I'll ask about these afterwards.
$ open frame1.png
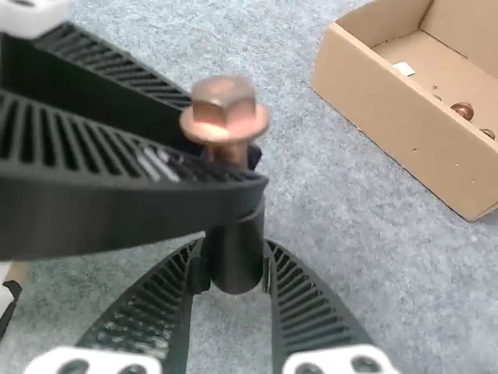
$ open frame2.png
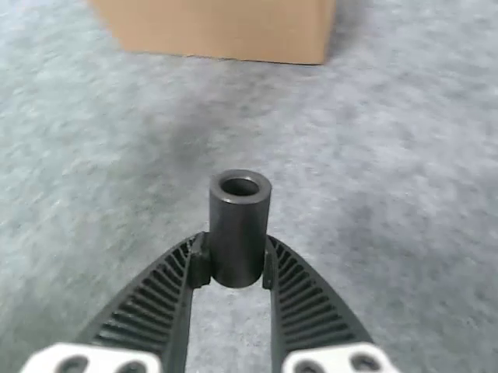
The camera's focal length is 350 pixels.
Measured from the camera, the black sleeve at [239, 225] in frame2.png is 111 mm away.
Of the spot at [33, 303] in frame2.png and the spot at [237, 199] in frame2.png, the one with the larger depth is the spot at [33, 303] in frame2.png.
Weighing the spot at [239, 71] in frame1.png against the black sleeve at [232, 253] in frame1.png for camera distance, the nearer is the black sleeve at [232, 253] in frame1.png.
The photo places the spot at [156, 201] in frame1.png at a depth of 67 mm.
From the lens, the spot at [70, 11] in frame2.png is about 361 mm away.
